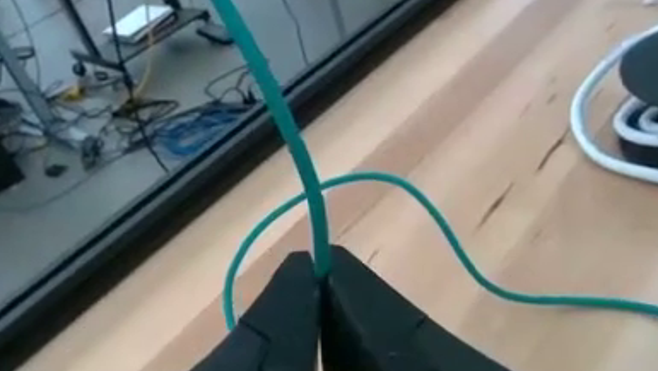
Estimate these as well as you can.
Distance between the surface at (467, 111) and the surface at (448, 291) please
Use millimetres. 115 millimetres
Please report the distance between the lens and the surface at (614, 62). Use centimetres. 25.2 centimetres
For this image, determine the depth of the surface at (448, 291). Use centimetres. 20.0 centimetres
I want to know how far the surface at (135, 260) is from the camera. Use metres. 0.253 metres
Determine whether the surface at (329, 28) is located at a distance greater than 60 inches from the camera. Yep
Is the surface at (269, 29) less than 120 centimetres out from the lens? Nope
